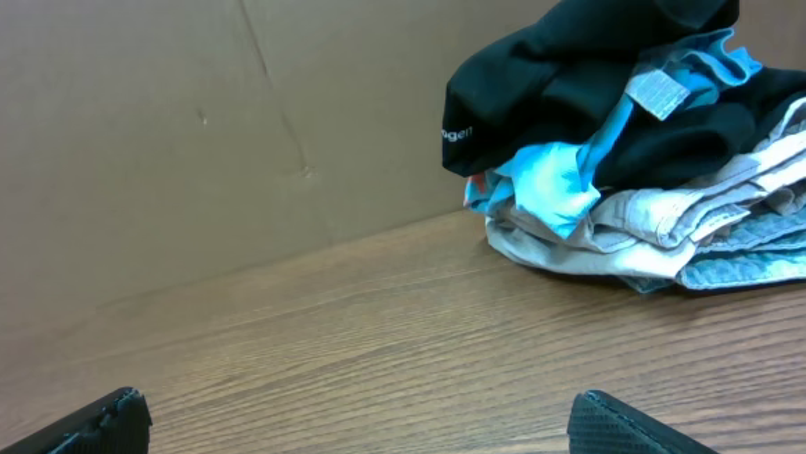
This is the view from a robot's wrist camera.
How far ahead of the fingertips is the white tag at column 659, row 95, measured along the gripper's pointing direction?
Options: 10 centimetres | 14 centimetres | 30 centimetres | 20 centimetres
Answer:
30 centimetres
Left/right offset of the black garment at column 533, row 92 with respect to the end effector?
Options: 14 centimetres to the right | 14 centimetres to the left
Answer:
14 centimetres to the right
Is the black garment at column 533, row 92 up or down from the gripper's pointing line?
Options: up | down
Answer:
up
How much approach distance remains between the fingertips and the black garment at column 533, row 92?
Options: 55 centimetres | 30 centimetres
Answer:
30 centimetres
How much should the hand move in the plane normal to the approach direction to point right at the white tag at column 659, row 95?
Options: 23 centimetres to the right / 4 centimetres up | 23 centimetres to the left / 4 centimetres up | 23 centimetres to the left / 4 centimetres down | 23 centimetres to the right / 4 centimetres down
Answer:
23 centimetres to the right / 4 centimetres up
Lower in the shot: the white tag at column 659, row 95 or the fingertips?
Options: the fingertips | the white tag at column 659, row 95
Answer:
the fingertips
